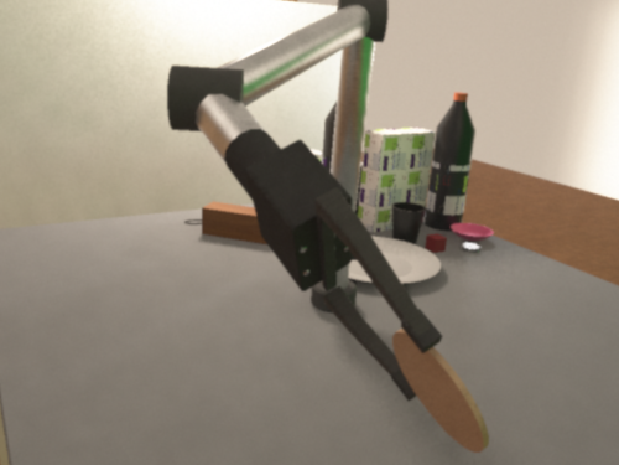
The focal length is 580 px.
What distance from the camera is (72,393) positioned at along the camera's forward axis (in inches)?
26.50

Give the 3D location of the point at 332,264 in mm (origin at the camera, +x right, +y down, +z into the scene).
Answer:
(17, 24, 432)

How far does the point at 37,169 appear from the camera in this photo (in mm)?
1434

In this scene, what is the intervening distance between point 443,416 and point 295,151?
8.01 inches

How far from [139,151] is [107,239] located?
459mm

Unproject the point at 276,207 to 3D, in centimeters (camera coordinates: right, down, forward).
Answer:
(-2.2, -1.7, 38.6)

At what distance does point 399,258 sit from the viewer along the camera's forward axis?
114.5 cm

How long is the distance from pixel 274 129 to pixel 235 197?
0.236m

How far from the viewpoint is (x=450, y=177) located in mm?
1306

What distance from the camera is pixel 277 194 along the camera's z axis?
0.390 meters

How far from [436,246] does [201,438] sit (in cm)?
71.9

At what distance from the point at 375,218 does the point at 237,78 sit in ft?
2.752

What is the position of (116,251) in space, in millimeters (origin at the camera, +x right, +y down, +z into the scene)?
(-367, 35, 1103)

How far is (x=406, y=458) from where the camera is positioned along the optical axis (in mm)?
602

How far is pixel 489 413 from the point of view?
684mm

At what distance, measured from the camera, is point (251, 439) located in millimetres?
615

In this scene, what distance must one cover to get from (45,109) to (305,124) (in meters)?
0.737

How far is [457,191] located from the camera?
131.7cm
